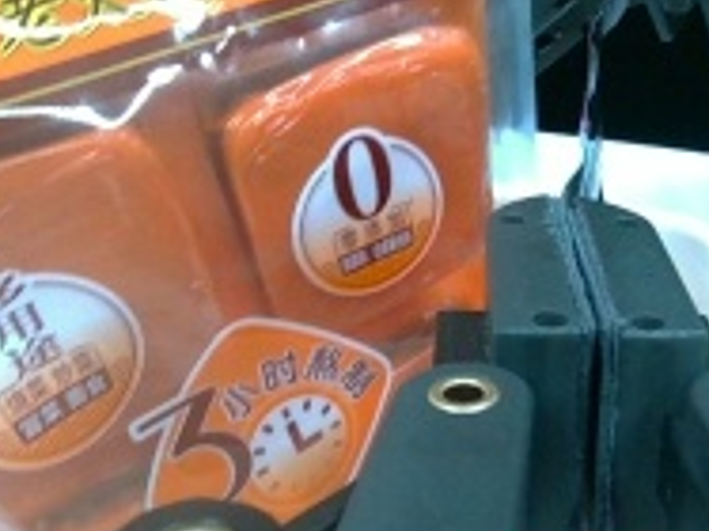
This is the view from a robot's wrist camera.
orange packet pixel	[89, 286]
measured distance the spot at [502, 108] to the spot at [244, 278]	2.8 inches.
